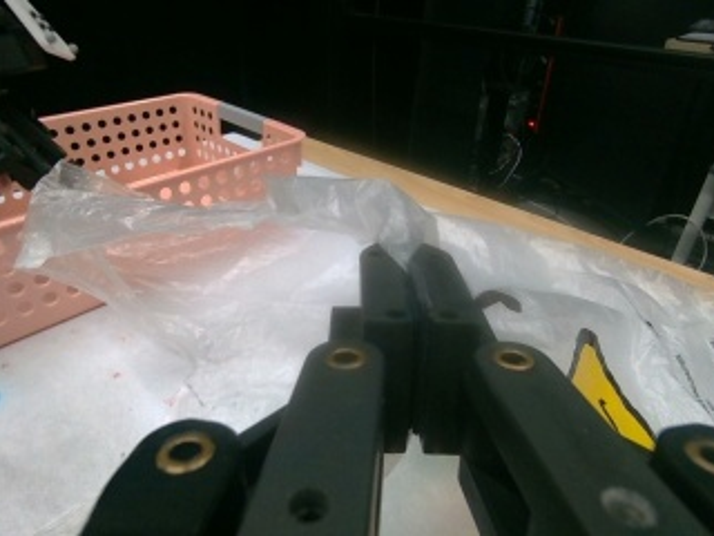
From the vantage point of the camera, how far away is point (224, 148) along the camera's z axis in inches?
19.88

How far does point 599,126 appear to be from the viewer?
64.16 inches

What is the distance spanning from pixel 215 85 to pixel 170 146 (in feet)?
3.404

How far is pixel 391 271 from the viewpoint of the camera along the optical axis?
0.105 m

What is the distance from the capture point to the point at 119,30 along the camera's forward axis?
3.960 feet

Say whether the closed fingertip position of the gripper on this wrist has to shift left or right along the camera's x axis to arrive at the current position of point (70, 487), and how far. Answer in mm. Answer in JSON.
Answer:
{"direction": "left", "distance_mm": 145}

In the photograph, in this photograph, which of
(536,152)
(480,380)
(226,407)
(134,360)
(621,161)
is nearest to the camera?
(480,380)

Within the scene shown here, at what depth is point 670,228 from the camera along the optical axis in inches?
59.42

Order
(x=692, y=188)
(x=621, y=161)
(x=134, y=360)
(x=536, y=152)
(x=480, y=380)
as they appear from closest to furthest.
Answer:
1. (x=480, y=380)
2. (x=134, y=360)
3. (x=692, y=188)
4. (x=621, y=161)
5. (x=536, y=152)

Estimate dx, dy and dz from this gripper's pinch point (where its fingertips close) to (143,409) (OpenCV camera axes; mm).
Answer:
(-127, 71, 154)

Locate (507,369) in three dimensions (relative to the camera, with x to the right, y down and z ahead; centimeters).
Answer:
(2.2, 1.5, 7.0)

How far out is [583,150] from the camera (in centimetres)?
170.5

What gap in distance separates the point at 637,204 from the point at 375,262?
5.744ft

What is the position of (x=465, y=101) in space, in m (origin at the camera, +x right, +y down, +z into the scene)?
(0.349, -0.537, 1.558)

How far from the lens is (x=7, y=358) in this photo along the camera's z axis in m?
0.301

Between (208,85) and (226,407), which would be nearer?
(226,407)

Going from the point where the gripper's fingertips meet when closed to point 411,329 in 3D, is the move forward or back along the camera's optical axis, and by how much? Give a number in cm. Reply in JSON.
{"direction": "back", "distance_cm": 2.9}

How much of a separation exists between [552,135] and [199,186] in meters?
1.734

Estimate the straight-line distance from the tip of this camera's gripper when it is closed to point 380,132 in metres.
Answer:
1.543

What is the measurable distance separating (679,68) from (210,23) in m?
1.176

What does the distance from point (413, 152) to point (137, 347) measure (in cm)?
145.6

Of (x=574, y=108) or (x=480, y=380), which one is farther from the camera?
(x=574, y=108)

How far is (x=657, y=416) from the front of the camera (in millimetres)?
245

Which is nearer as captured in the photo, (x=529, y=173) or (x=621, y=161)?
(x=621, y=161)

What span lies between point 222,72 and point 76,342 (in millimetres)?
1338

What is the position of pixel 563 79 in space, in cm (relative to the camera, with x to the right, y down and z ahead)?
(73.2, -66.9, 170.3)

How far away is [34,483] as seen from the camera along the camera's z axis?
229mm
